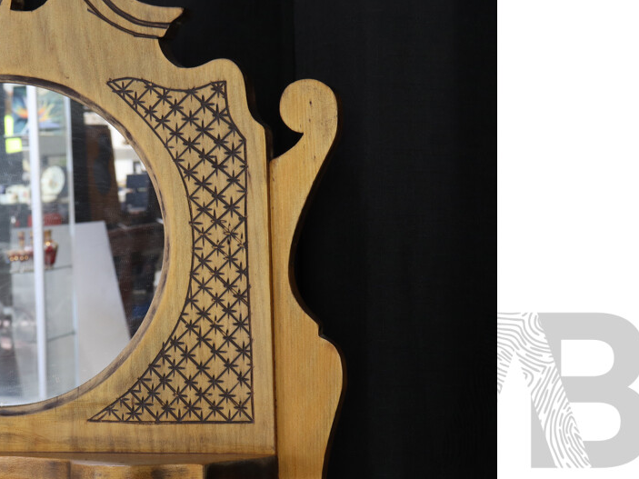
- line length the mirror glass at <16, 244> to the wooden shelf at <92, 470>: 23.8 centimeters.
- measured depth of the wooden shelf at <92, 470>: 104.7 centimeters.
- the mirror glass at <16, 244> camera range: 114.3 centimeters.
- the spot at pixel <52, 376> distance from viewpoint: 114.2 centimeters.
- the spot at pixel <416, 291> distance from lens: 115.1 centimeters.
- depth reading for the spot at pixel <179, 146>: 111.3 centimeters.
